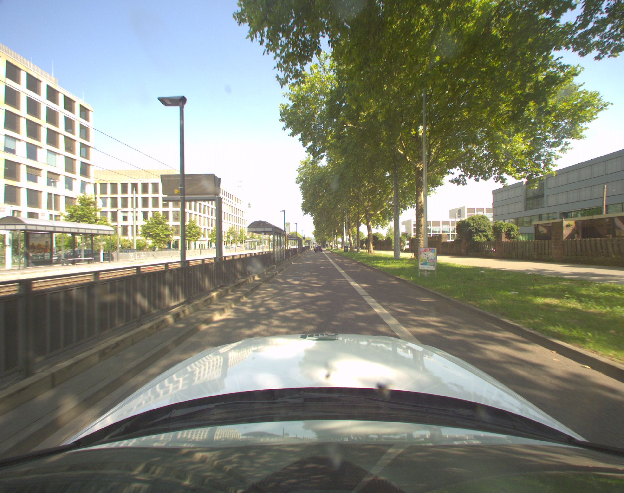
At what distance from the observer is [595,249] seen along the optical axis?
42.0 ft

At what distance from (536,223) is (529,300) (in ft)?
54.5

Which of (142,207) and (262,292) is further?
(142,207)

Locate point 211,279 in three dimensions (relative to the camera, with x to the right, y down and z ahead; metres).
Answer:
(-2.85, 0.93, 6.33)

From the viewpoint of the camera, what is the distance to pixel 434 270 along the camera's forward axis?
1140 cm

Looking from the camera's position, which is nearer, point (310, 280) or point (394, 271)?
point (310, 280)

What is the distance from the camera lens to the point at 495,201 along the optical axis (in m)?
64.9

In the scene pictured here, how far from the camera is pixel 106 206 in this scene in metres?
61.6

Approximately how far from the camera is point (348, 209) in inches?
1558

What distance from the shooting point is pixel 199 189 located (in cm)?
717

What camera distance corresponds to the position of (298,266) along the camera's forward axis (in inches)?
706

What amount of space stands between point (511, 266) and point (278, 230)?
1461cm

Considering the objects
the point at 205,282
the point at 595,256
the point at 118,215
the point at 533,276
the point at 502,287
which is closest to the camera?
the point at 205,282

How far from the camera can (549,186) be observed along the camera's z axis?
49732 millimetres

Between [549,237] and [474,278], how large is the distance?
43.8 feet

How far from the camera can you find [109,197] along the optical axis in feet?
203

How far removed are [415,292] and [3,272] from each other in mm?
19183

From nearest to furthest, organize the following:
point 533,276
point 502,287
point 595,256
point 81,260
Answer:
point 502,287
point 533,276
point 595,256
point 81,260

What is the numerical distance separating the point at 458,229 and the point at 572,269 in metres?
14.7

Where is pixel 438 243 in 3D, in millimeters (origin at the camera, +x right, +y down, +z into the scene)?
(15510, -210, 29777)

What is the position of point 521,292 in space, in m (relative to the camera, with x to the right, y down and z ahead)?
(5.52, 1.27, 6.28)

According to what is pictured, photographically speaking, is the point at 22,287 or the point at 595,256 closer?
the point at 22,287

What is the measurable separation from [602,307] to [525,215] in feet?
221
